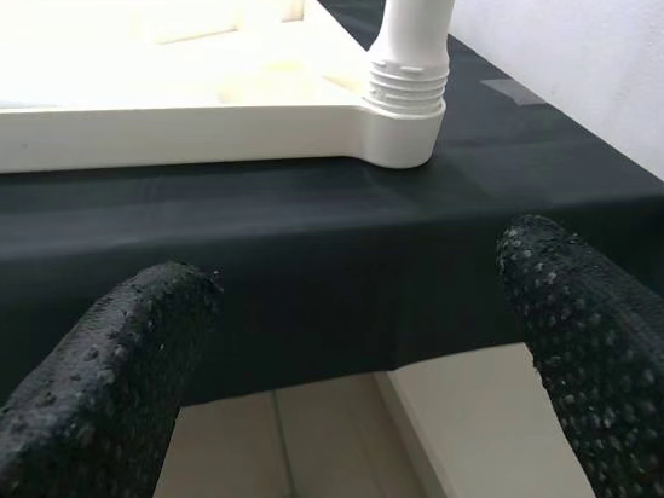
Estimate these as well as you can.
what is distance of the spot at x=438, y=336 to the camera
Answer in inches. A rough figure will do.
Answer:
About 11 in.
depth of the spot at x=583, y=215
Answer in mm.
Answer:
About 293 mm.
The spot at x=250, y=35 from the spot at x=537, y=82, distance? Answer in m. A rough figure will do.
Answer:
About 0.28 m.
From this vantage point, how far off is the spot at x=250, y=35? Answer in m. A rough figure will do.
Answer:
About 0.45 m.
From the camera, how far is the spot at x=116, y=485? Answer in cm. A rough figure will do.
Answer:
About 6 cm.
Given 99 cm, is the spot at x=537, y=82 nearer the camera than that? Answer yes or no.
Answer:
Yes.
